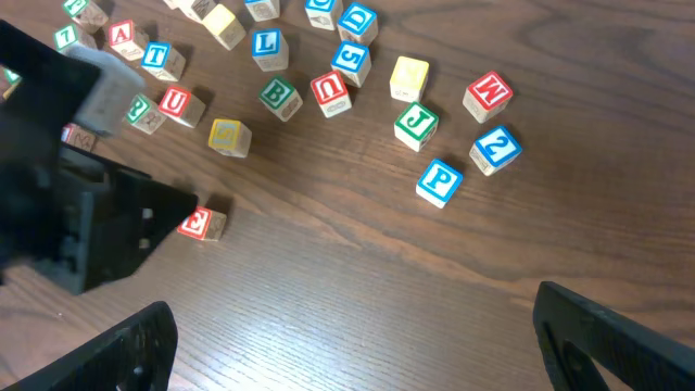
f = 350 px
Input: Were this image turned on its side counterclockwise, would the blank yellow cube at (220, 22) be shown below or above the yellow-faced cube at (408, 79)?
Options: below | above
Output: below
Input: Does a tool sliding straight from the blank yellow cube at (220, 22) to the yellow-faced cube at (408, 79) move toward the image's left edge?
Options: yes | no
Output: no
